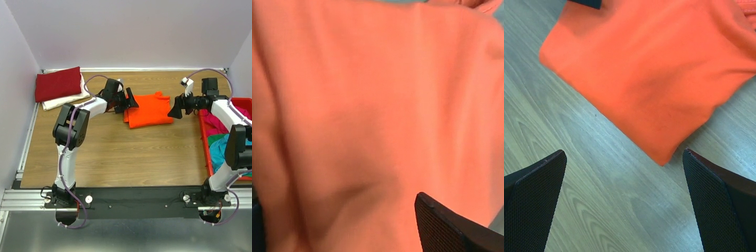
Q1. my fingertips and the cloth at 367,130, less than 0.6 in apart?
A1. no

